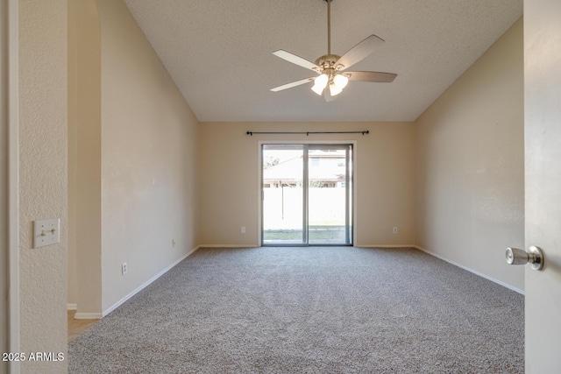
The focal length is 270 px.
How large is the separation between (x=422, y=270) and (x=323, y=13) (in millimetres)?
3291

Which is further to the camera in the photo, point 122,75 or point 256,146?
point 256,146

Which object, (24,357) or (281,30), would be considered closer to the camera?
(24,357)

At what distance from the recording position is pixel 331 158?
509cm

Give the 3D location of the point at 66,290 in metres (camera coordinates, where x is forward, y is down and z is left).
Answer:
(1.03, 0.40, 0.83)

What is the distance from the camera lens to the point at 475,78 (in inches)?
132

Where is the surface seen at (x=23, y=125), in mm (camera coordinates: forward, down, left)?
(852, -196, 823)

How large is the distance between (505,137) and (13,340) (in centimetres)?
399

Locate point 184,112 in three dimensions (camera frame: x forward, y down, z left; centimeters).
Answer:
(418, -117, 151)

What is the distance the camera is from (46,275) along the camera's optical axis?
94cm

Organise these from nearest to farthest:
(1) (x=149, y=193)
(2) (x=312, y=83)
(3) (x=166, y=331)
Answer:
1. (3) (x=166, y=331)
2. (1) (x=149, y=193)
3. (2) (x=312, y=83)

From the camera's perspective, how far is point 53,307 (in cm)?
98

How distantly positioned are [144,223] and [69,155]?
3.11 ft

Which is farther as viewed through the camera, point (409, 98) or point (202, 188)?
point (202, 188)

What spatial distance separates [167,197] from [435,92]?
418 cm

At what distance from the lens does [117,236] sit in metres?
2.41

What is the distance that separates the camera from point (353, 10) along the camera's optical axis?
8.63 feet

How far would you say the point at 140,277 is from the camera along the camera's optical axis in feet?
9.21

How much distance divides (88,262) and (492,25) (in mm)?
4520

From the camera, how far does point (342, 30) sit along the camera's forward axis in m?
2.87

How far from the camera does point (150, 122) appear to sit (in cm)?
304

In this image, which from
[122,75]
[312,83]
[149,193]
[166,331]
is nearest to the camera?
[166,331]

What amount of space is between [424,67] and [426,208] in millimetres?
2272
